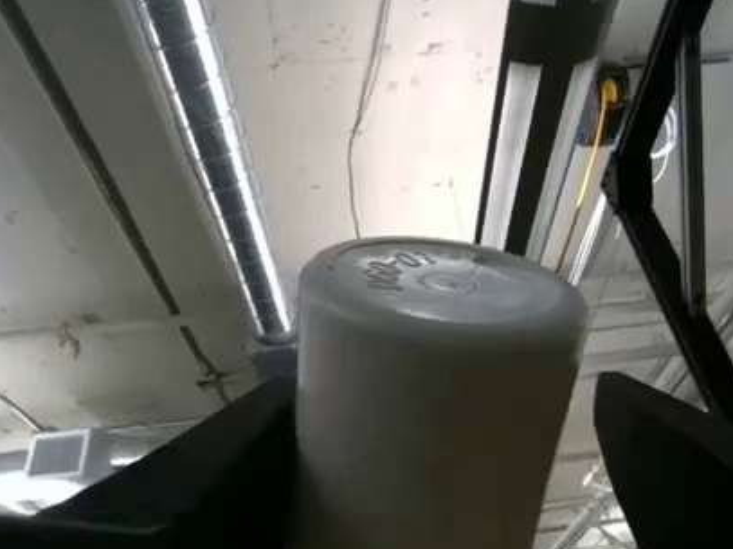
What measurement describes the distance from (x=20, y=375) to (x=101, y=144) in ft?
5.68

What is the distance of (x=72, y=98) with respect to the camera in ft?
6.85

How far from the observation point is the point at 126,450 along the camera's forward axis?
3.54 metres

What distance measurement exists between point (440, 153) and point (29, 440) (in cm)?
321.4

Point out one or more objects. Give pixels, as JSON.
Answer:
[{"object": "white pill bottle", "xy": [433, 414]}]

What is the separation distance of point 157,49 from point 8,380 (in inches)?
99.09

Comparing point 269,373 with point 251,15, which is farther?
point 269,373

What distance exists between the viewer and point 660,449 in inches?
3.16

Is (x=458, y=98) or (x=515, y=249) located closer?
(x=515, y=249)

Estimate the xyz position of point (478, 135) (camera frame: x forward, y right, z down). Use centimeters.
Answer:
(233.4, 45.0, -55.5)

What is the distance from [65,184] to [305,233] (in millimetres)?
967

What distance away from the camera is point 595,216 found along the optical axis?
2571mm

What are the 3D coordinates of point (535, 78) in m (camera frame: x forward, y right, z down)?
(1.204, 0.353, -0.408)

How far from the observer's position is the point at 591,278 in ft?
9.77

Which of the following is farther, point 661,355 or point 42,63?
point 661,355

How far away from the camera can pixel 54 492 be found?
338.5 cm

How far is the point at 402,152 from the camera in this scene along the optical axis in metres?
2.37

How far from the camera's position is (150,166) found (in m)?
2.34
